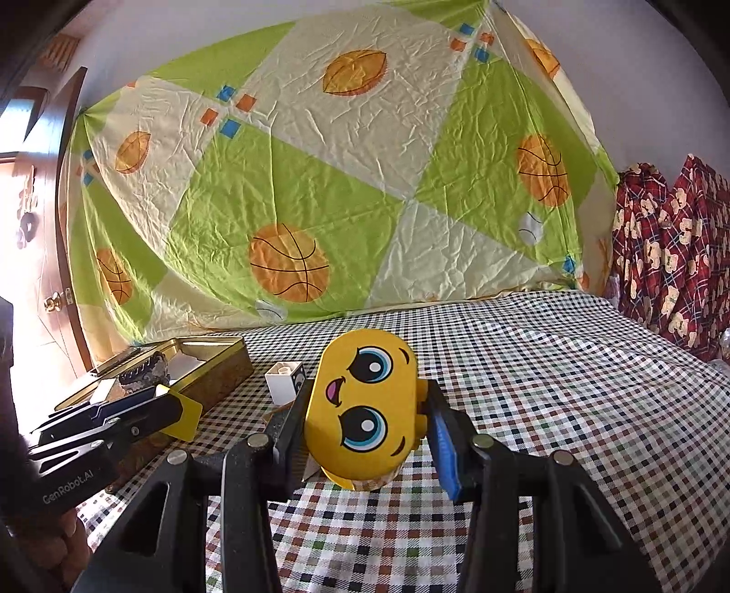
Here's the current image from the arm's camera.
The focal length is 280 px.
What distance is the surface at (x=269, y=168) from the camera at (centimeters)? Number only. 45.6
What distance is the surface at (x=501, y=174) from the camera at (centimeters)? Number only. 45.4
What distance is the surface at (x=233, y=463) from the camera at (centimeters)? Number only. 6.4
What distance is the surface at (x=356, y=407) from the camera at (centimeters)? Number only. 9.3
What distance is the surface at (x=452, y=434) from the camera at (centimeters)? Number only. 8.0
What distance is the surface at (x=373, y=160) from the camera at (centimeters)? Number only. 45.6
